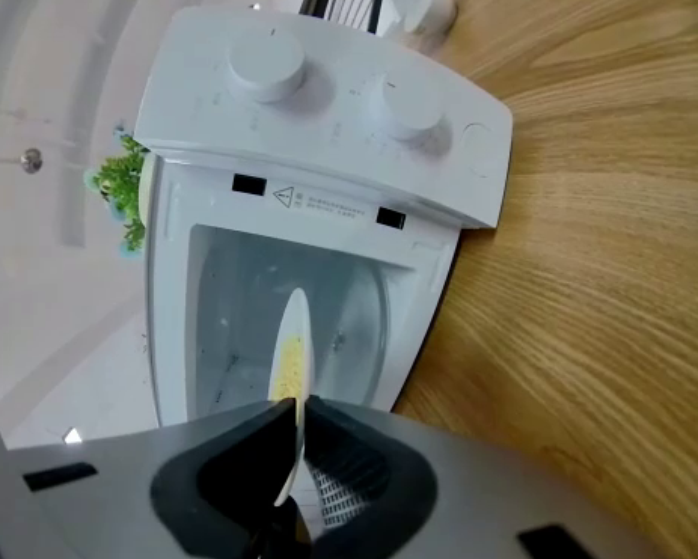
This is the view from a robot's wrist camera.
Estimate, in the real 3D scene, the distance from the spot at pixel (362, 285) to the spot at pixel (172, 404).
23.8 cm
Taking depth into account, what's the distance between the spot at pixel (192, 374) and the spot at pixel (448, 184)?
25.1 cm
Please give distance of the spot at pixel (241, 329) from the spot at pixel (463, 395).
38.0 cm
How far into the scene is the spot at pixel (362, 285), counting from the camera?
27.3 cm
Could you estimate how far the spot at pixel (448, 184) is from the camera?
13.7 cm
Can you tell me whether the spot at pixel (241, 329) or the spot at pixel (192, 374) is closer to the camera?
The spot at pixel (192, 374)
